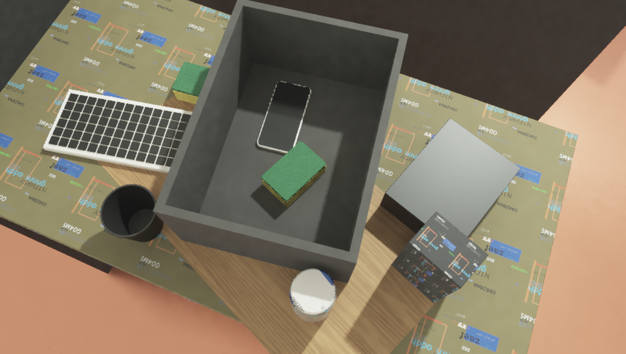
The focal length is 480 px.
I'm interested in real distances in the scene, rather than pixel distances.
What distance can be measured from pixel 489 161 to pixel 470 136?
2.20 inches

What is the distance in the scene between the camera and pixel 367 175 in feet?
2.335

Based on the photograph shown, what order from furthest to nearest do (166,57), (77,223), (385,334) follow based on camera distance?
1. (166,57)
2. (77,223)
3. (385,334)

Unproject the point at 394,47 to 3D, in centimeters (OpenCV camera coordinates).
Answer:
(14.0, -22.3, 82.7)

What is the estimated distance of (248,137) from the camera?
3.017 feet

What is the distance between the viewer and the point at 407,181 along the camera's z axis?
0.821 meters

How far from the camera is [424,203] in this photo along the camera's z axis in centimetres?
80.7

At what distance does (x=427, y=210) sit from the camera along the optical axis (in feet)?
2.631

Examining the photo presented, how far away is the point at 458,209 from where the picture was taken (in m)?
0.803

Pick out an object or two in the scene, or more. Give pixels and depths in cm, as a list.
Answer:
- phone (284, 117): 92.7 cm
- sponge (294, 173): 85.3 cm
- box (450, 181): 82.1 cm

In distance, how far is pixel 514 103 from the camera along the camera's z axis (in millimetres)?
1266

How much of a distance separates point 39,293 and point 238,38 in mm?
1309

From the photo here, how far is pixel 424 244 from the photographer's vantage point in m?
0.681

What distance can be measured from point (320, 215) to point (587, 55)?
27.02 inches

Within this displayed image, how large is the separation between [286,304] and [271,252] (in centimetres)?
11.7

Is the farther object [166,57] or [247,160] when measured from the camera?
[166,57]

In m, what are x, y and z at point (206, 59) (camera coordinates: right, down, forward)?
(-0.220, -0.242, 0.989)

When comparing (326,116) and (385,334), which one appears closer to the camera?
(385,334)
